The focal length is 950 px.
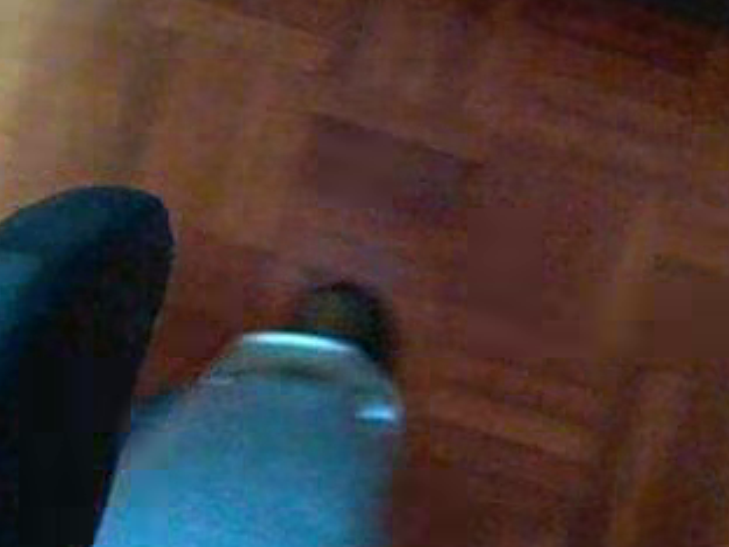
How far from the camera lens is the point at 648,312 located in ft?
2.11

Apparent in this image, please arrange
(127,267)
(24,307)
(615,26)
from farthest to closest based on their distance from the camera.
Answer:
(615,26)
(127,267)
(24,307)

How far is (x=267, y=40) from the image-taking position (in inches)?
25.10

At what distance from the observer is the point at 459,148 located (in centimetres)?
63.7

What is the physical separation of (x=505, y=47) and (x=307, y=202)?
0.17 metres

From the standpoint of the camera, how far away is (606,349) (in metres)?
0.65

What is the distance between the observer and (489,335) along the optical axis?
2.158ft

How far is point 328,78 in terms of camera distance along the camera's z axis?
0.64 m

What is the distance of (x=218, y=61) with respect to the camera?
0.64 meters

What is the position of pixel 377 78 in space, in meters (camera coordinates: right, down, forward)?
(0.009, -0.132, 0.633)

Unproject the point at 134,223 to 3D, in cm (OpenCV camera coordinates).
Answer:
(-2.3, -0.5, 9.7)

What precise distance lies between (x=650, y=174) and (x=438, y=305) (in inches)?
6.80

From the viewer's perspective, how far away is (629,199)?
0.63 meters

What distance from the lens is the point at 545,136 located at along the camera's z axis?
63.2cm

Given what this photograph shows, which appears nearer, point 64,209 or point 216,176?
point 64,209

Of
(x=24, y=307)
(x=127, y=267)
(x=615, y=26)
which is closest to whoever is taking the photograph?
(x=24, y=307)

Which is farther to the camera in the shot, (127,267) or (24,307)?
(127,267)

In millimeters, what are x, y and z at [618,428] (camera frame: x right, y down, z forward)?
(177, 108, 657)

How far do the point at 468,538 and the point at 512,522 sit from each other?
0.108 feet

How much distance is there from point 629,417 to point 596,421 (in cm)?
2.3

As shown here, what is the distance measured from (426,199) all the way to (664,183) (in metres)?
0.17

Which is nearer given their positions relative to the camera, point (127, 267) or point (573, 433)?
point (127, 267)
